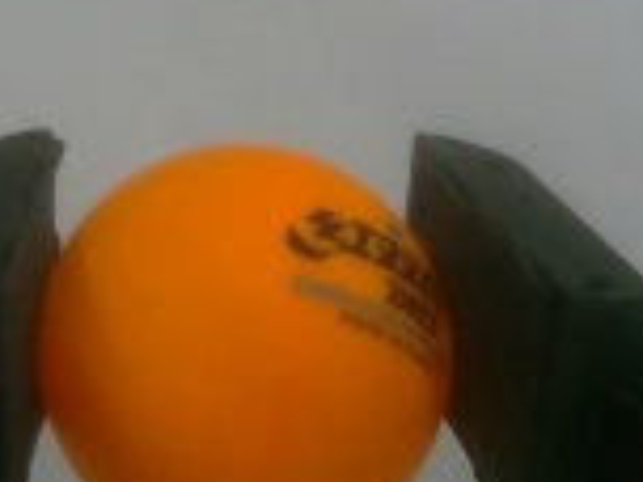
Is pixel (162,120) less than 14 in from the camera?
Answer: Yep
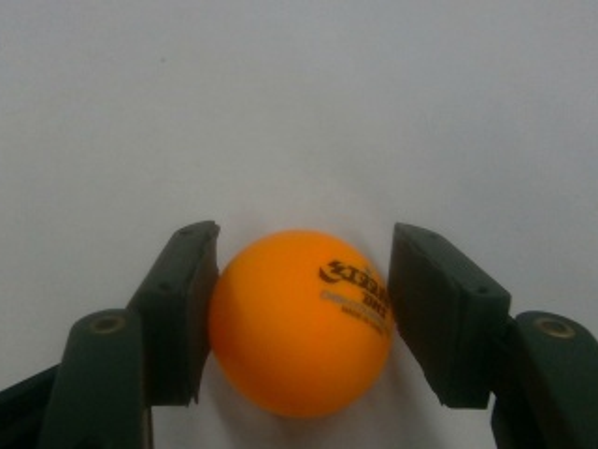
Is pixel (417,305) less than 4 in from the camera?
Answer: Yep
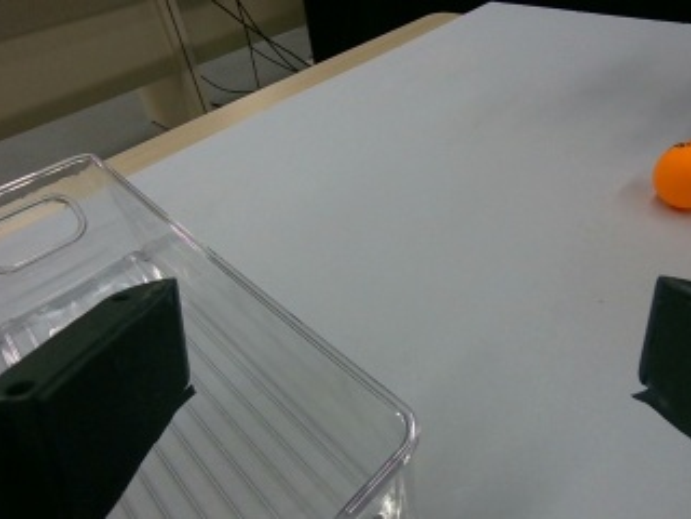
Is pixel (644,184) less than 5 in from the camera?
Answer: Nope
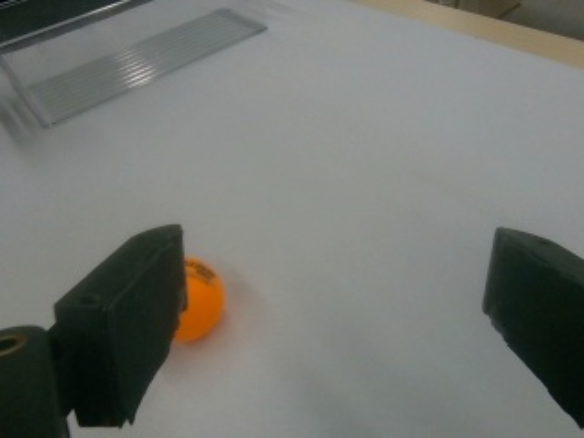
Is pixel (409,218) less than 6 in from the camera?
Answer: Nope
